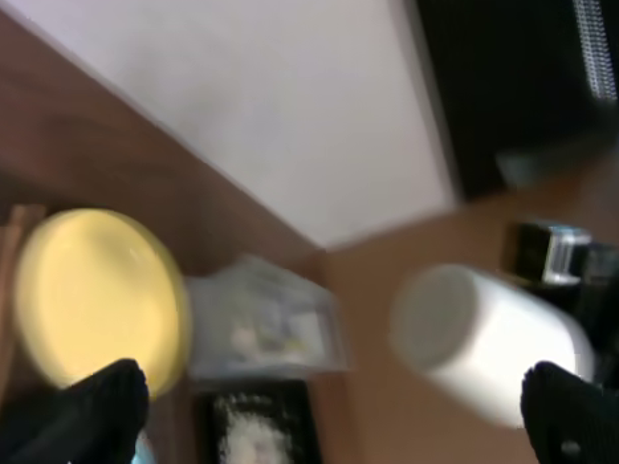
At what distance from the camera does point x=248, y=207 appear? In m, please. 0.830 meters.
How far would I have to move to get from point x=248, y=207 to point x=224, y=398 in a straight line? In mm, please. 381 millimeters.
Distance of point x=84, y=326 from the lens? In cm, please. 39.3 centimeters.
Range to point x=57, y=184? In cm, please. 42.1 centimeters.
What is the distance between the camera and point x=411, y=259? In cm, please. 106.9 centimeters.
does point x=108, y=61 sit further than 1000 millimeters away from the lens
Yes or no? No.
